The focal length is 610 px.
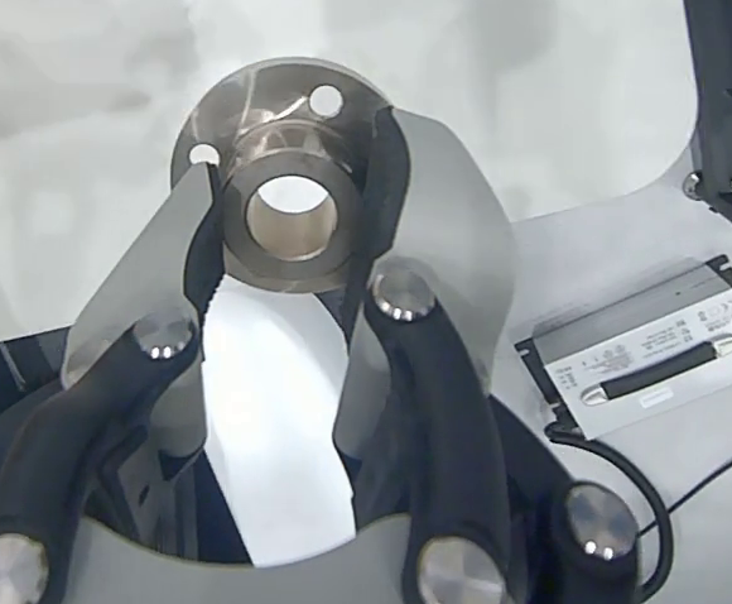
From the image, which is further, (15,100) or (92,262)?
(92,262)

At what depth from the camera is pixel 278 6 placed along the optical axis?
0.19 m

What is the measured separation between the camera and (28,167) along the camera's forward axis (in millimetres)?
222

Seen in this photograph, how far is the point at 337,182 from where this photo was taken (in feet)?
0.40

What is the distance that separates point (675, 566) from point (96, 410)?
121.9cm

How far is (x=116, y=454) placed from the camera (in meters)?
0.08

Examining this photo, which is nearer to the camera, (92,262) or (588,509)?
(588,509)

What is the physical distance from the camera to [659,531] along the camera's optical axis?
1.07 meters

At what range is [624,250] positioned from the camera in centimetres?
85.6

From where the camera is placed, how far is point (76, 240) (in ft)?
0.78

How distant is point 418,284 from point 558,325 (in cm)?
85.8

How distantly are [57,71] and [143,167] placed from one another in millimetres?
49

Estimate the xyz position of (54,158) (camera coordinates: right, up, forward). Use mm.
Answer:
(-125, 54, 220)

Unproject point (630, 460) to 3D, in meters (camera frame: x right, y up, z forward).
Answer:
(0.380, -0.229, 1.019)

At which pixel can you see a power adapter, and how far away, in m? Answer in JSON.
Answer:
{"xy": [645, 346], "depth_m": 0.850}

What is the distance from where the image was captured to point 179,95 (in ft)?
0.68

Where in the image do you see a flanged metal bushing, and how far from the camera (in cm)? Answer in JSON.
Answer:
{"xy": [284, 99], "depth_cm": 12.0}

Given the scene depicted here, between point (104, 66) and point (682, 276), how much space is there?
832mm

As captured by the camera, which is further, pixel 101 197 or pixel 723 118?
pixel 723 118
